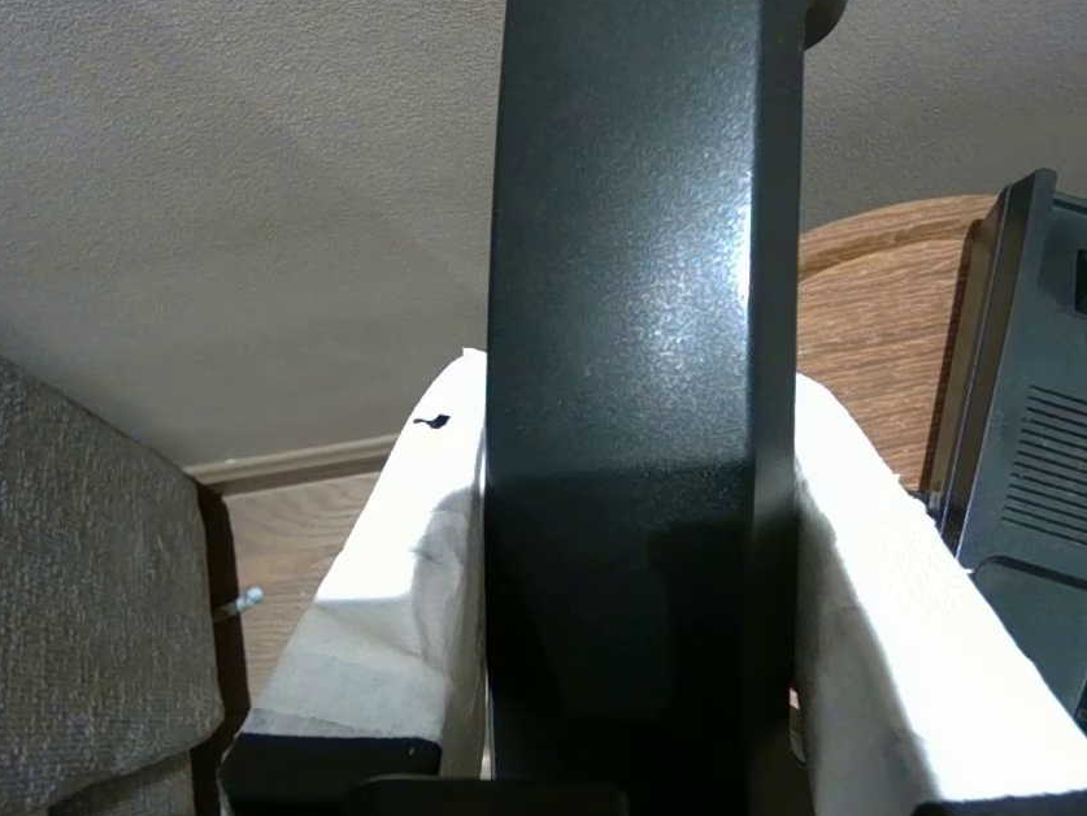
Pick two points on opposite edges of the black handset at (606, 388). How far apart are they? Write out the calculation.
True size ≈ 3.3 cm
Opposite edges: (490, 378), (791, 405)
Size in the image = sqrt((791 - 490)^2 + (405 - 378)^2) = 302 px
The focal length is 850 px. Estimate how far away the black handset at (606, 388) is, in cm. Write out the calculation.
Distance = focal length * true size / size in the image = 850 * 3.3 / 302 = 9.3 cm
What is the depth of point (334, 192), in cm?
44.3
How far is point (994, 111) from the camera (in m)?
0.46
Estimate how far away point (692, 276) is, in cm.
8.8
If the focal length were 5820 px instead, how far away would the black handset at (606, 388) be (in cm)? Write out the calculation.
Distance = focal length * true size / size in the image = 5820 * 3.3 / 302 = 63.6 cm
